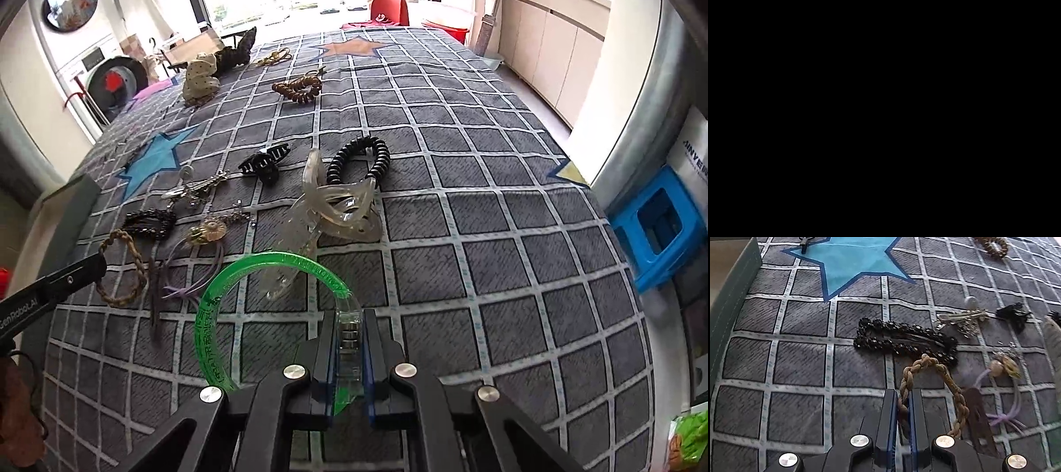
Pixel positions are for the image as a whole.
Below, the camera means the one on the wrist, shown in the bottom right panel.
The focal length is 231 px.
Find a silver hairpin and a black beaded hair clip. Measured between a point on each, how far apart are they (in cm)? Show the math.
Silver hairpin: at (961, 318), depth ≈ 20.3 cm
Black beaded hair clip: at (905, 339), depth ≈ 17.7 cm
Gap across the image ≈ 5.4 cm
Depth gap = 20.3 − 17.7 = 2.6 cm
Distance = √(gap across the image² + depth gap²) = √(5.4² + 2.6²) = 6.0 cm
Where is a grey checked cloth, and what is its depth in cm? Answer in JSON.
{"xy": [812, 365], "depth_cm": 15.2}
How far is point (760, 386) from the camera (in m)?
0.13
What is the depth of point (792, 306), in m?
0.17
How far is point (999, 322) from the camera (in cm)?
22.1
